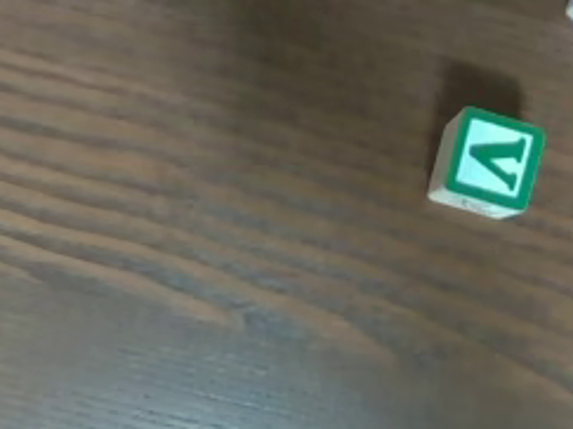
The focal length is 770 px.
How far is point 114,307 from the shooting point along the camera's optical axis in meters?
0.289

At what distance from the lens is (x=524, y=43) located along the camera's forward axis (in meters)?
0.296

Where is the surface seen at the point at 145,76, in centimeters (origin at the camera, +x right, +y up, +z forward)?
(-5.2, 5.0, 29.6)

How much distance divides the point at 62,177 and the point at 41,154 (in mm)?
12

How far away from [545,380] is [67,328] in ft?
0.598

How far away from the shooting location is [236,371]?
286mm

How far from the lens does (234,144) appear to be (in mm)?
293

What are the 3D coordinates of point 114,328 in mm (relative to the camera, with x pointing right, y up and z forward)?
(-63, -43, 288)

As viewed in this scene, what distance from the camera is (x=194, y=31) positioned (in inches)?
11.70

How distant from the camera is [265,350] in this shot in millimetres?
286

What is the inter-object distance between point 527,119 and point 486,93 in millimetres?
18

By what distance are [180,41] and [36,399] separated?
0.143m

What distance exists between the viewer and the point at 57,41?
297mm

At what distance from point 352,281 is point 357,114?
0.063 m

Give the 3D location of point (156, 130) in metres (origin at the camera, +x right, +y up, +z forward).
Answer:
(-0.047, 0.030, 0.294)

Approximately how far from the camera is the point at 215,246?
29.0 cm

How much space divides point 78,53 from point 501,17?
0.160 m

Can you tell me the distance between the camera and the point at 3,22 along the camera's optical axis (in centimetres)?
29.8
